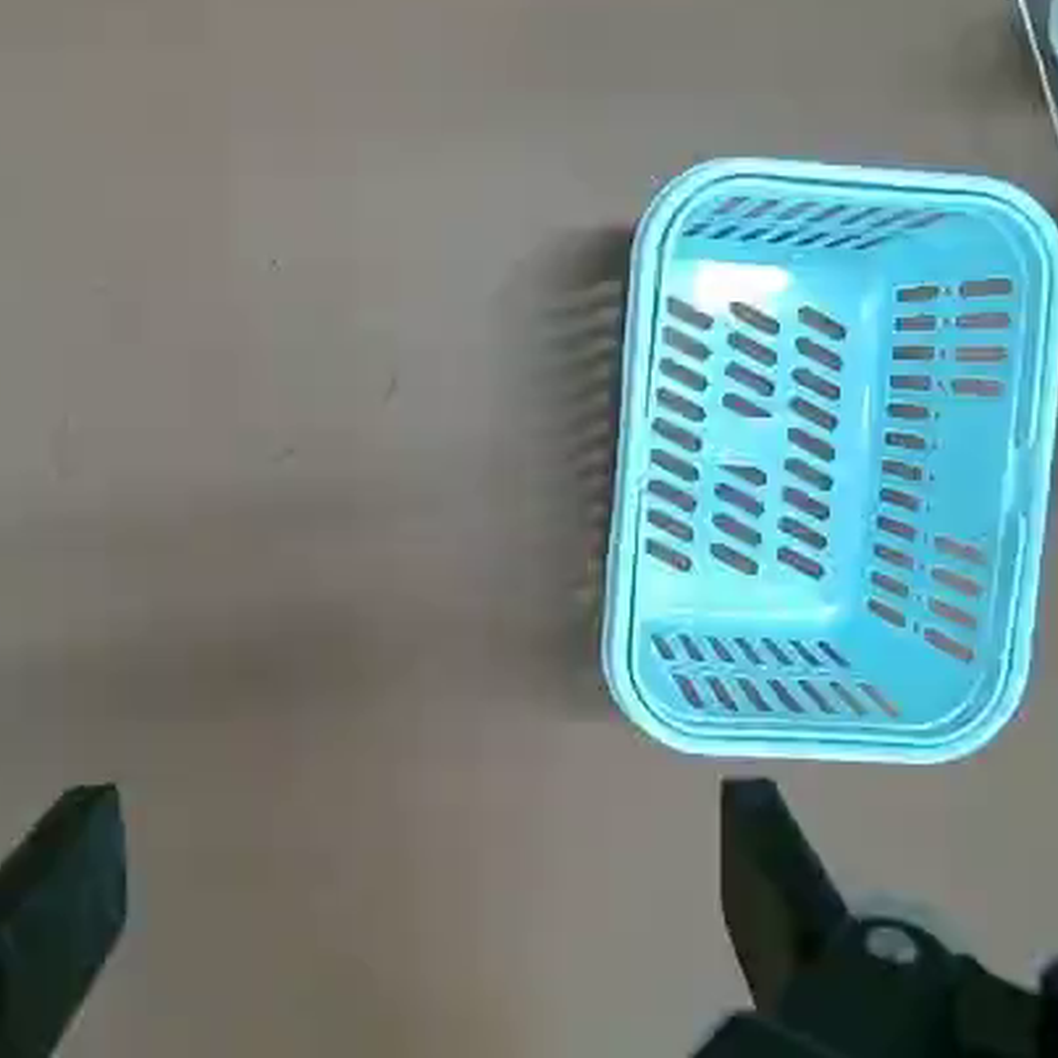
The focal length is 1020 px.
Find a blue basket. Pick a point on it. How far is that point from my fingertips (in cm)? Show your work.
Where the fingertips would meet: pixel (430, 788), depth ≈ 15.6 cm
Blue basket: pixel (846, 334), depth ≈ 60.8 cm
Forward = object depth - fingertip depth = 60.8 - 15.6 = 45.2 cm
Right of the fingertips ≈ 22.4 cm
Down from the fingertips ≈ -11.3 cm
Straight-line distance = √(forward² + right² + down²) = √(45.2² + 22.4² + (-11.3)²) = 51.7 cm
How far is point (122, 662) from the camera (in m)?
0.606
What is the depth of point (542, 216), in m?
0.596
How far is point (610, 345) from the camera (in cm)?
60.4
